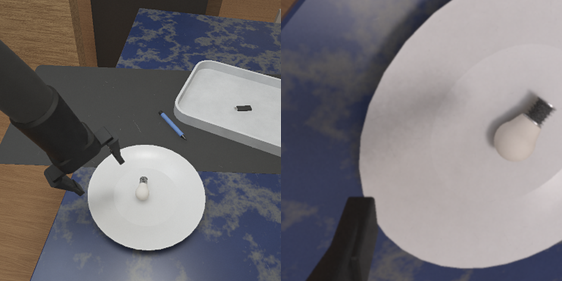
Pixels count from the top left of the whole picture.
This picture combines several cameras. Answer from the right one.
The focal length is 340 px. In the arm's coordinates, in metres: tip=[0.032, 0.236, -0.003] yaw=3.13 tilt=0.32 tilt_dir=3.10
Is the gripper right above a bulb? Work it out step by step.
Bulb: pixel (522, 132)
Spot straight below the gripper: (413, 112)
Error right in the image ~ 0.059 m
Error up in the image ~ -0.016 m
Image right, in the arm's axes = (cos(yaw), sin(yaw)) = (cos(3.13), sin(3.13)) = (-1.000, 0.012)
Image up, in the arm's axes = (-sin(yaw), cos(yaw)) = (-0.012, -1.000)
Move = error right * image right + error up * image up = 0.059 * (-1.000, 0.012) + (-0.016) * (-0.012, -1.000) = (-0.059, 0.017) m
Target = tip + move = (0.032, 0.236) + (-0.059, 0.017) = (-0.027, 0.253) m
Length of the move = sqrt((-0.059)**2 + 0.017**2) = 0.061 m
Lined up (within 0.02 m)? 0.061 >= 0.02, so no
